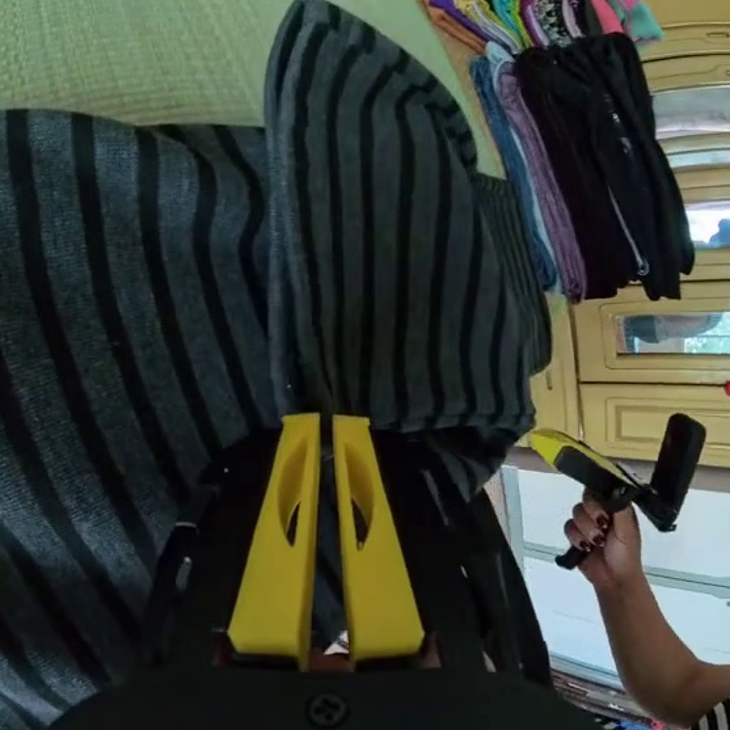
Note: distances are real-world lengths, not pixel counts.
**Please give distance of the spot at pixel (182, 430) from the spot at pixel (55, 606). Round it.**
Looks like 8 centimeters.

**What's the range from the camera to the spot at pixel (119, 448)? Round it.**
Roughly 10 centimeters from the viewpoint.

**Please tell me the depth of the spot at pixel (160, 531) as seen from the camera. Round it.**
I'd say 11 centimeters.

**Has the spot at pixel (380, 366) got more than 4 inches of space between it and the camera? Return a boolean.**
true

